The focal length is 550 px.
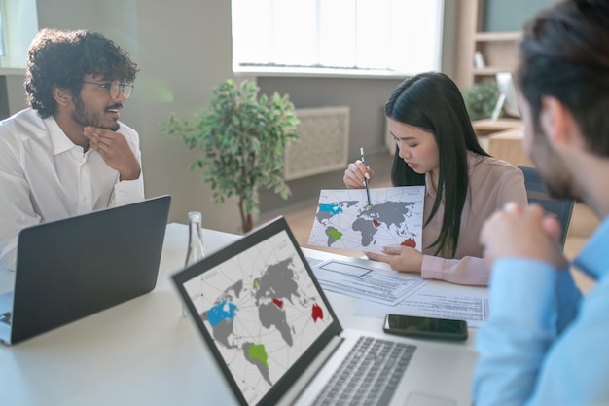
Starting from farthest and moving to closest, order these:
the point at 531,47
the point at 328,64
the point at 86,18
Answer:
the point at 328,64, the point at 86,18, the point at 531,47

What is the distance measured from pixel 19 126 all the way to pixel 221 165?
62.6 inches

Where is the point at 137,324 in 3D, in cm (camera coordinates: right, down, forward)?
(-34, 25, 114)

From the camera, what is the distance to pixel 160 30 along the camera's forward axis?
10.2ft

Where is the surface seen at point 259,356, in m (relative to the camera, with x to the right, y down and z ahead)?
(-0.07, 0.23, 0.84)

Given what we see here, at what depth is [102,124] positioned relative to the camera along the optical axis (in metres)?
1.66

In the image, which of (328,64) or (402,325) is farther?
(328,64)

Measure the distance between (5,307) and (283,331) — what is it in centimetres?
68

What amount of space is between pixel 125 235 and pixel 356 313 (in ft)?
1.68

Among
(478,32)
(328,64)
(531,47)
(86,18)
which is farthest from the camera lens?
(478,32)

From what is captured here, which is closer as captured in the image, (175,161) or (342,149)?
(175,161)

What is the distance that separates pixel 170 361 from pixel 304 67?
3.75 m

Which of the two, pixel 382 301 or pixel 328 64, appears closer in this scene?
pixel 382 301

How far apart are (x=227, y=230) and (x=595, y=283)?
10.6 feet

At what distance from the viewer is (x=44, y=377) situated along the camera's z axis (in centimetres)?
93

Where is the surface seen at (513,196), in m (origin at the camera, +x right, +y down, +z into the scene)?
(0.57, -0.02, 1.51)

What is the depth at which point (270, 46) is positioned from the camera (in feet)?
13.4

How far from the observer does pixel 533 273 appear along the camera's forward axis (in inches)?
25.8

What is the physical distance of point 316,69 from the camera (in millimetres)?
4555

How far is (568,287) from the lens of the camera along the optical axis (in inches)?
30.9

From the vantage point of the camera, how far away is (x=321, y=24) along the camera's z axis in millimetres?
4531

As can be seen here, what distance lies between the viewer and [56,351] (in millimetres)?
1025

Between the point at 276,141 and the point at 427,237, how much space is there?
5.40ft
